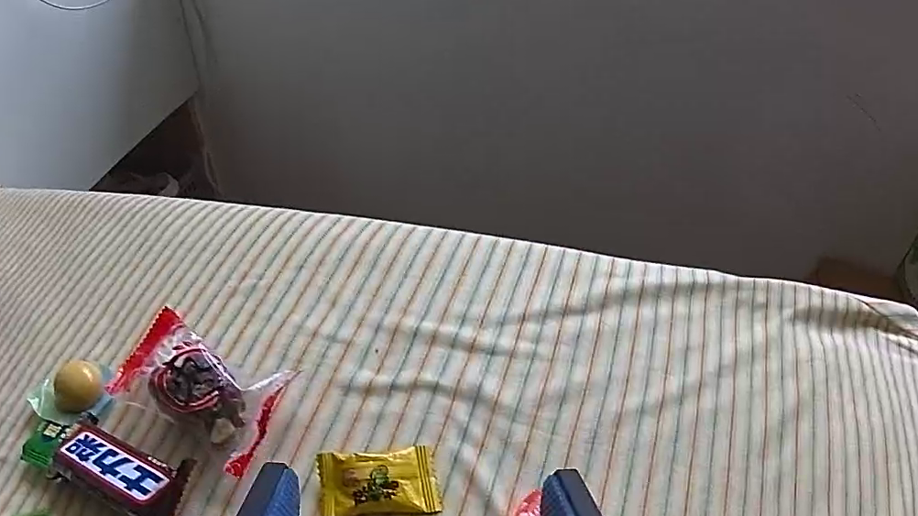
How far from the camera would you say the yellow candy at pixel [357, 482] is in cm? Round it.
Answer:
It's about 21 cm away.
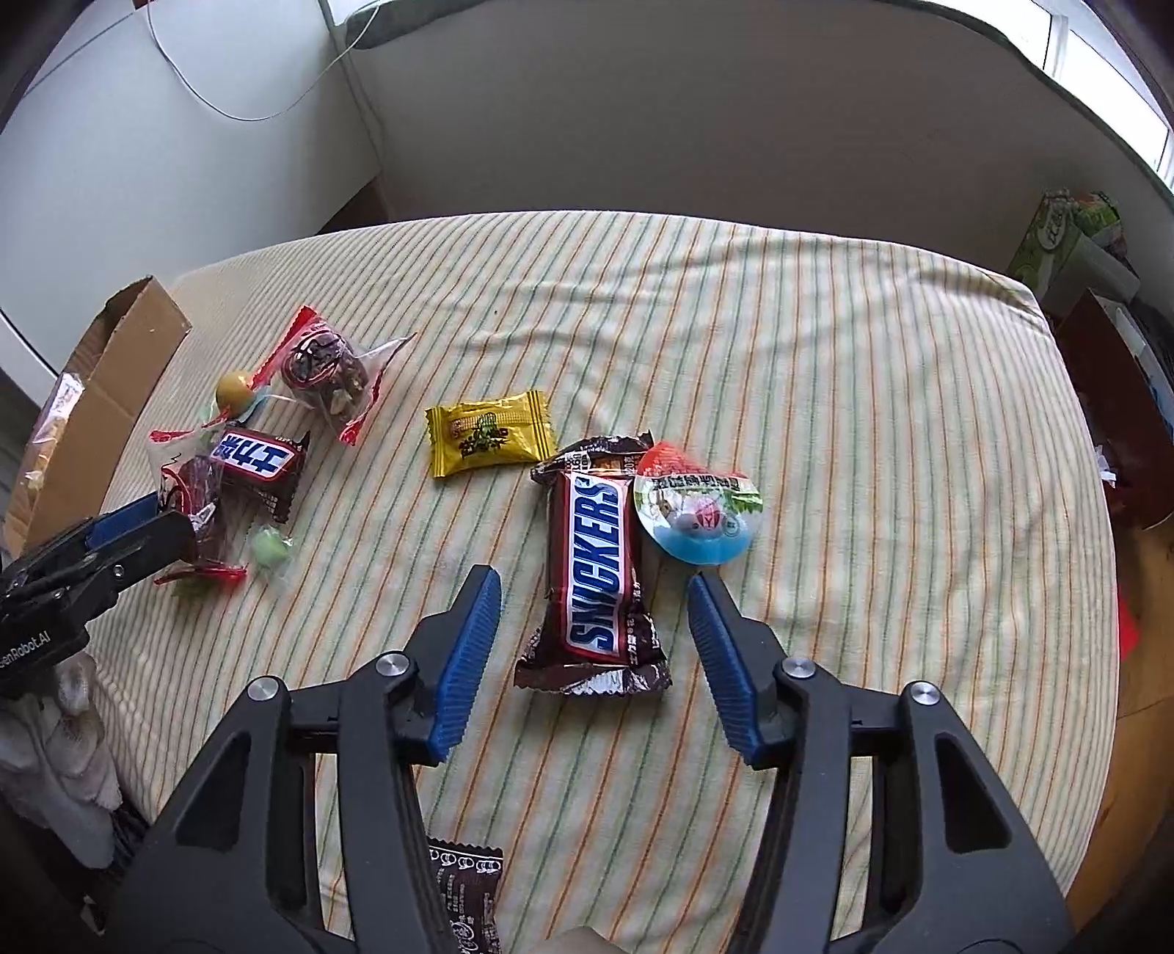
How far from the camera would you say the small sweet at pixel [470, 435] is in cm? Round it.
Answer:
It's about 16 cm away.
